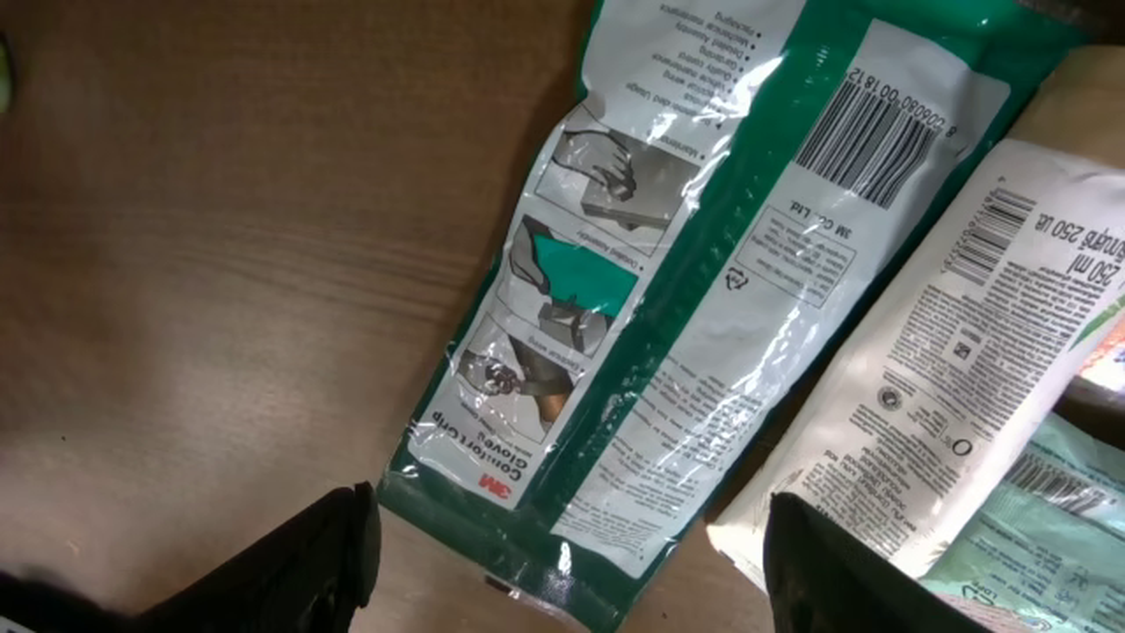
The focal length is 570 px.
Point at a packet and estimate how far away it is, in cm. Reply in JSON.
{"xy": [783, 125], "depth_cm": 18.6}
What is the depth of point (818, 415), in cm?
20.8
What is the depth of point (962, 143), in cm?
18.1
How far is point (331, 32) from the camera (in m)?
0.25
